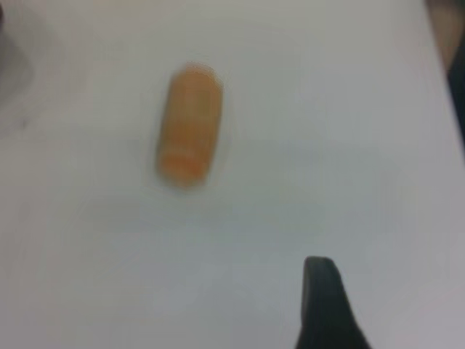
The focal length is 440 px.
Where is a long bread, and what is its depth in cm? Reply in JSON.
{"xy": [188, 123], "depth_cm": 47.0}
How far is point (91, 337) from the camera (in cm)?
40.7
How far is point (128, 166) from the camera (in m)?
0.49
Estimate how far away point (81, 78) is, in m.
0.55
